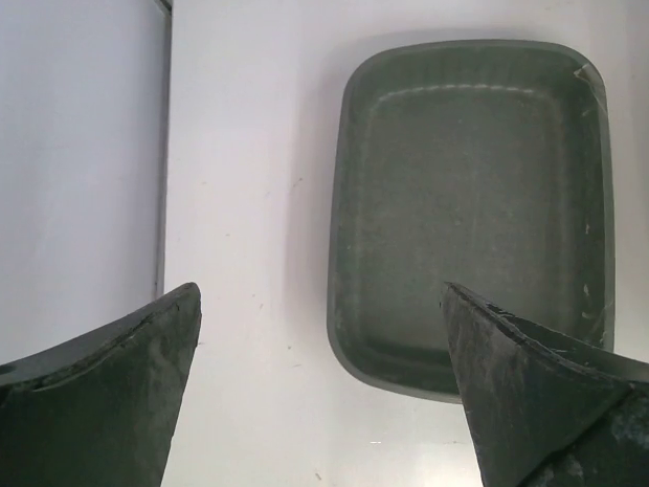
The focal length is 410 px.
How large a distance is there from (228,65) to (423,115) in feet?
0.873

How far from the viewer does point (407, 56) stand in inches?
16.98

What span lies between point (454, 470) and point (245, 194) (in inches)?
15.09

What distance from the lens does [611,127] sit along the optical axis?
17.11 inches

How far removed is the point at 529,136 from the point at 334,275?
268 mm

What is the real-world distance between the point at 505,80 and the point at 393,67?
12.6cm

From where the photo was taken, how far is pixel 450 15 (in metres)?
0.490

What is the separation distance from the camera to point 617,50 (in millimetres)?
446

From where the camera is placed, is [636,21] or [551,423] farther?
[636,21]

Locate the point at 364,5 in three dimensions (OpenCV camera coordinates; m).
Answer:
(0.051, -0.303, 0.514)

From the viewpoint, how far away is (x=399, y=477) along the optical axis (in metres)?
0.421

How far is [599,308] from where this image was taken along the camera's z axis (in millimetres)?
363

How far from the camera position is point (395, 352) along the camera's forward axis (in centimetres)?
43.5

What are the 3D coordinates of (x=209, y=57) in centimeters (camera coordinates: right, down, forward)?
(-15.5, -25.2, 54.6)

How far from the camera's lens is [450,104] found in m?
0.469

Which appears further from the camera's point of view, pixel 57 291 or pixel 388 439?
pixel 388 439

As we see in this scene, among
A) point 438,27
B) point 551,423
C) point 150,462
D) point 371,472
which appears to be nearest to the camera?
point 551,423

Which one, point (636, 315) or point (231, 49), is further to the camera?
point (231, 49)

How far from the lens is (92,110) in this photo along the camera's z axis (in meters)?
0.437

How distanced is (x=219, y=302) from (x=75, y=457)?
1.387 feet

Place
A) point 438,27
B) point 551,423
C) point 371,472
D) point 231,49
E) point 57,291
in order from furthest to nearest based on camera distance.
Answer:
point 231,49, point 438,27, point 371,472, point 57,291, point 551,423

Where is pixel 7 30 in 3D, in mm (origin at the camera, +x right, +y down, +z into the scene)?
(-271, -182, 345)

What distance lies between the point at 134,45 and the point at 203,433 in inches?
18.86
